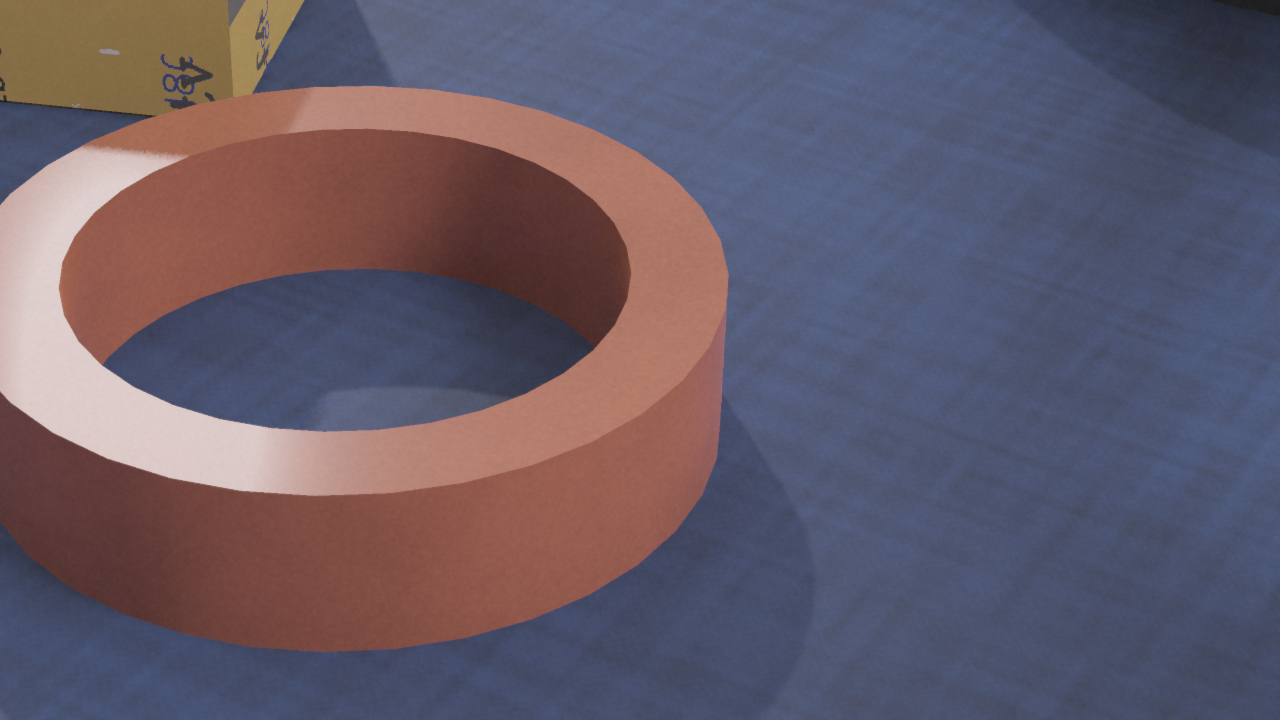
How far does pixel (x=601, y=169) lie from the point of view of this shot, in centimeters?
Depth: 39.1 cm.

How far away does pixel (x=382, y=23) sit from the point where this was shot, in centimeters?
I'd say 47.9 cm.

Camera-wise, pixel (x=599, y=120) or pixel (x=53, y=171), which is closer?
Pixel (x=53, y=171) is closer to the camera.

What's the z-distance of pixel (x=14, y=48) from the camera, in centimeters?
44.4 cm.

